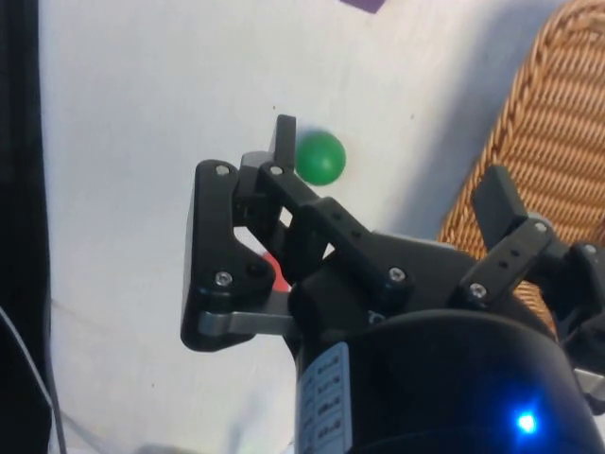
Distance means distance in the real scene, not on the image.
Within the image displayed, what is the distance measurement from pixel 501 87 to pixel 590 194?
138 mm

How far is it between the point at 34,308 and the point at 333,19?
44.0 cm

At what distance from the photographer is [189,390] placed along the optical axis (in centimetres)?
71.9

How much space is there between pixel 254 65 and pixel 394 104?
0.116m

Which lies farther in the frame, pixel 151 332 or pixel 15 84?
pixel 151 332

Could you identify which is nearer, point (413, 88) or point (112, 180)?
point (413, 88)

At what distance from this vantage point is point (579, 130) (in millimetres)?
467

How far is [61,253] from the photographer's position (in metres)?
0.573

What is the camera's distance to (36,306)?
2.039ft

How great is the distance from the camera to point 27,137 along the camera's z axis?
1.590ft

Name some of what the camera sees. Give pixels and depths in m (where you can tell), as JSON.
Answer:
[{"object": "green ball", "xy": [321, 157], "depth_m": 0.457}, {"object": "basket", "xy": [558, 113], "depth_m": 0.457}, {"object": "purple block", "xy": [364, 4]}]

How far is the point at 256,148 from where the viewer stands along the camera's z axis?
49.2 centimetres

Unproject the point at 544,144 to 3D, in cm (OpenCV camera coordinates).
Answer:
(19.8, -7.6, 47.7)

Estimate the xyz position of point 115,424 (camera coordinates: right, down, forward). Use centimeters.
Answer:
(-25.0, 24.8, 76.9)

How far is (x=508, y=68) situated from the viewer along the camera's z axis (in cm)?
44.6

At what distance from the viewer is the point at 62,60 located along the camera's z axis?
0.444 meters

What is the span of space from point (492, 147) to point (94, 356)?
503 millimetres

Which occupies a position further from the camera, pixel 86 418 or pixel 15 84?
pixel 86 418
